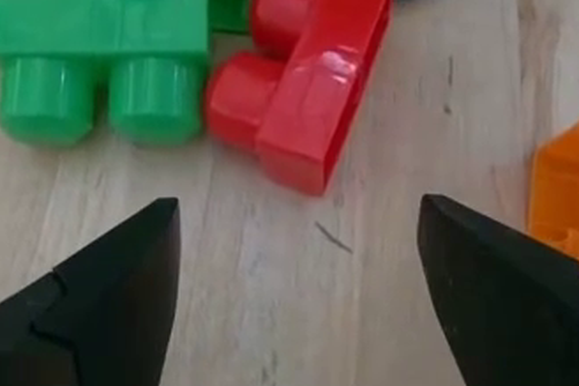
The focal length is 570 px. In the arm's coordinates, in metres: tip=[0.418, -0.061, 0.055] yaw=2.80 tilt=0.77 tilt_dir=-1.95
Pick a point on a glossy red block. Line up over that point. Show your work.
Glossy red block: at (283, 94)
Going straight down, the gripper lands at: (273, 265)
Gap right in the image ≈ 0.001 m
Gap up in the image ≈ 0.036 m
Image right, in the arm's axes = (cos(yaw), sin(yaw)) = (cos(2.80), sin(2.80)) = (-0.942, 0.335)
Image up, in the arm's axes = (-sin(yaw), cos(yaw)) = (-0.335, -0.942)
Move = gap right * image right + gap up * image up = 0.001 * (-0.942, 0.335) + 0.036 * (-0.335, -0.942) = (-0.013, -0.034) m
Target = tip + move = (0.418, -0.061) + (-0.013, -0.034) = (0.405, -0.095) m
Length of the move = sqrt((-0.013)^2 + (-0.034)^2) = 0.036 m
Lined up before moving (within 0.02 m)? 0.036 >= 0.02, so no
